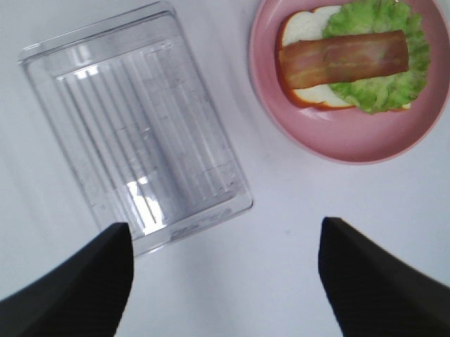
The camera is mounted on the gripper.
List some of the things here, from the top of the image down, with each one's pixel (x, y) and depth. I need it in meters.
- white bread slice: [301, 25]; 0.338 m
- bacon strip: [303, 64]; 0.331 m
- green lettuce leaf: [373, 95]; 0.343 m
- clear plastic tray: [124, 97]; 0.338 m
- pink plate: [352, 135]; 0.364 m

